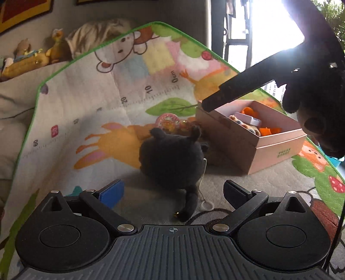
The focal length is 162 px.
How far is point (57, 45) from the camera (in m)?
0.811
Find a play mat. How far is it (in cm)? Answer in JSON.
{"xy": [86, 97], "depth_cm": 54.4}
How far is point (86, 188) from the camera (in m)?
0.188
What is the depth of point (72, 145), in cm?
31.9
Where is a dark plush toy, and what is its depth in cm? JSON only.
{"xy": [172, 163], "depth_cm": 18.7}
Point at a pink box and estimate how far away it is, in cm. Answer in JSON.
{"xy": [278, 140], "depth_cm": 22.8}
